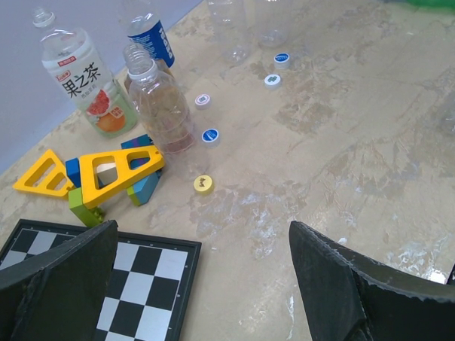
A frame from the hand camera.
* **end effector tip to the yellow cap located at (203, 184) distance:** 29.2 centimeters
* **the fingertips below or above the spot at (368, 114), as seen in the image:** below
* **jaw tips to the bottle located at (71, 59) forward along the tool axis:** 33.6 centimeters
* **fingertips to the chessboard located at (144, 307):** 24.9 centimeters
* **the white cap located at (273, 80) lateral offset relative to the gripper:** right 11.0 centimeters
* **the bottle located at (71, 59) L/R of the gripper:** left
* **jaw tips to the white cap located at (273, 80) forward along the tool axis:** 40.8 centimeters
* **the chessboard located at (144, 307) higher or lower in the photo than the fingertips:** lower
